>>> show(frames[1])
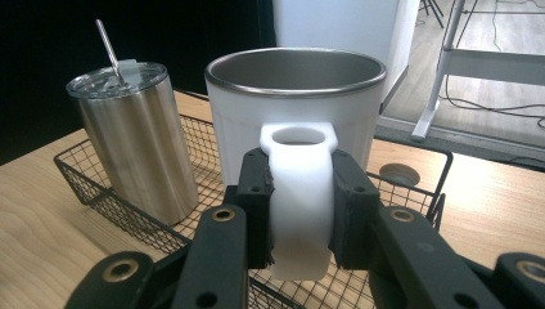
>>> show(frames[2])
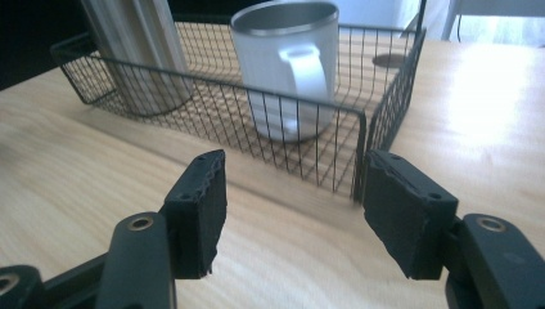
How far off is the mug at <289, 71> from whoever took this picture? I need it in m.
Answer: 0.19 m
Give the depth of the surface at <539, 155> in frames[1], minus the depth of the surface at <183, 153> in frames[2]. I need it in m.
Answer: 1.13 m
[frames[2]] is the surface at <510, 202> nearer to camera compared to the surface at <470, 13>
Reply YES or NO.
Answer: YES
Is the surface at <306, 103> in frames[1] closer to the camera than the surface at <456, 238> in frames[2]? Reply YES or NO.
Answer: NO
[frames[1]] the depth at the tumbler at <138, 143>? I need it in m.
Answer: 0.26 m
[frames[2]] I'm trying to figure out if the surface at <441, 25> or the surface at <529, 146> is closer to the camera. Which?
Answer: the surface at <529, 146>
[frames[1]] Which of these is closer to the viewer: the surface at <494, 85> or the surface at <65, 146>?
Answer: the surface at <65, 146>
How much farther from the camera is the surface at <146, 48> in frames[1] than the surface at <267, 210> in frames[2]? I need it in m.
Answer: 0.88 m
